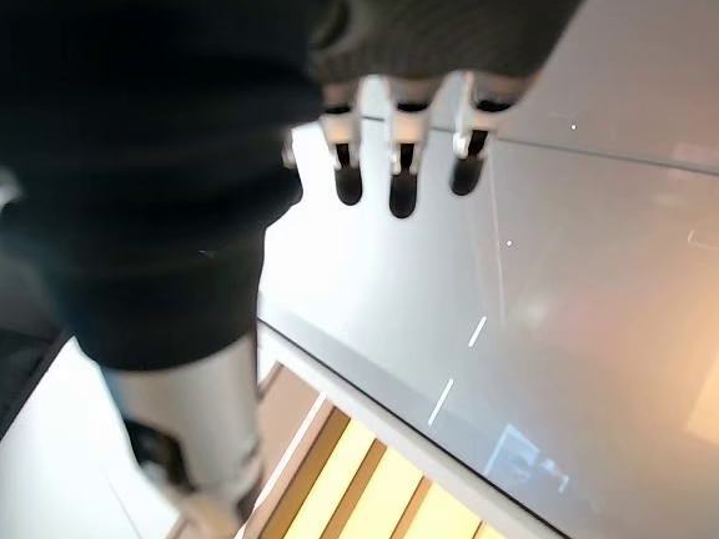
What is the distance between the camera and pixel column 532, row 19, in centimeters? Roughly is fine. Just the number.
8
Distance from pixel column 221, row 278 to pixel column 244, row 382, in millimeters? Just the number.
25
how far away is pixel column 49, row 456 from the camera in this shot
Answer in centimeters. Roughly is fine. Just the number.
91
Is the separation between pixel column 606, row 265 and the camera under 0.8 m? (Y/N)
Y
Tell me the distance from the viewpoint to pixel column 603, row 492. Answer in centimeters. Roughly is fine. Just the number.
38
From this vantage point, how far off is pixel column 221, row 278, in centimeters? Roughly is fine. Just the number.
6
